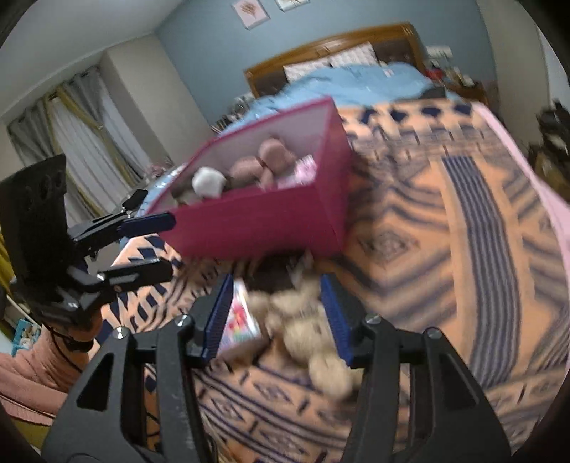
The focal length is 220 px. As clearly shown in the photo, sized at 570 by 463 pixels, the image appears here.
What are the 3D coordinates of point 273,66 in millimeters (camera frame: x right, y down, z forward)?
(-29, -1587, 1810)

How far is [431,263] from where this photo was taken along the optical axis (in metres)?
0.171

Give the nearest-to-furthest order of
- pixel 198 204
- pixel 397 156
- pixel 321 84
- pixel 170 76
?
1. pixel 198 204
2. pixel 397 156
3. pixel 321 84
4. pixel 170 76

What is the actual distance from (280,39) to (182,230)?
229.6cm

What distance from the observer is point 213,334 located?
7.5 centimetres

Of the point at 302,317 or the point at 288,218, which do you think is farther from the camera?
the point at 288,218

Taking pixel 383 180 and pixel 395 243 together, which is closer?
pixel 395 243

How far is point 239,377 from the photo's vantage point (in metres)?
0.177

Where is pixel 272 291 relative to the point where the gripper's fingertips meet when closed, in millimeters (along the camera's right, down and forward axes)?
(-5, 33, 87)

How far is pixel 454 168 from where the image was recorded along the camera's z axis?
22.6cm

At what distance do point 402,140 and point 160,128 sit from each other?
2621mm

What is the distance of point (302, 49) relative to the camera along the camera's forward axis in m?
1.595

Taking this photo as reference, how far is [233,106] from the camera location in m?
2.338

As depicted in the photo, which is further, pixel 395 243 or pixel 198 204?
pixel 198 204

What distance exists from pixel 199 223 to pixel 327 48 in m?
2.091

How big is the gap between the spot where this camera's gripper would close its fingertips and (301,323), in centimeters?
4.9

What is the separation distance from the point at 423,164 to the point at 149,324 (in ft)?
1.602

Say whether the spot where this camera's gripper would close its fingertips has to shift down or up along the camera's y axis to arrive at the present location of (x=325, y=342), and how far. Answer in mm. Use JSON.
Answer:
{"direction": "down", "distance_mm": 47}

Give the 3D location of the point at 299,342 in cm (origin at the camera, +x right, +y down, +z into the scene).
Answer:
(1.7, 8.6, 14.1)

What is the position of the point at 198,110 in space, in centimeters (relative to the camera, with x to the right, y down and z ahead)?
(-106.6, -156.2, 260.4)

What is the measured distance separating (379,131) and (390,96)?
77.1 cm

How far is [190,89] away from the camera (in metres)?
2.413

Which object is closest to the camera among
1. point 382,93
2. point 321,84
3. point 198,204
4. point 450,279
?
point 450,279

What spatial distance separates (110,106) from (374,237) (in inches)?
121.98

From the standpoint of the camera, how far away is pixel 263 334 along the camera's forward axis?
20.6 cm

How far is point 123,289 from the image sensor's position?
4.23 inches

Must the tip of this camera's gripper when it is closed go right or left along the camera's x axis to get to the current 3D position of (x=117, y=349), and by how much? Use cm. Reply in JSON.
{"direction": "left", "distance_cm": 5.7}
